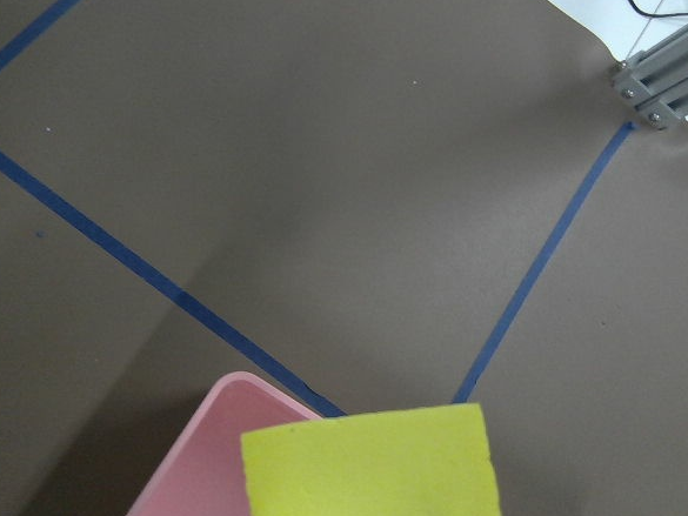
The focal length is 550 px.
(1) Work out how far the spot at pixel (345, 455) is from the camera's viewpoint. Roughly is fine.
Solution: Around 14 cm.
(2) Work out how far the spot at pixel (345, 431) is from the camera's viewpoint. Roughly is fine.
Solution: Around 14 cm.
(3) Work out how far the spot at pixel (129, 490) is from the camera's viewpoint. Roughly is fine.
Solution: Around 34 cm.
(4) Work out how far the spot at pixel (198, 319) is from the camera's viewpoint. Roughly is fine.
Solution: Around 37 cm.
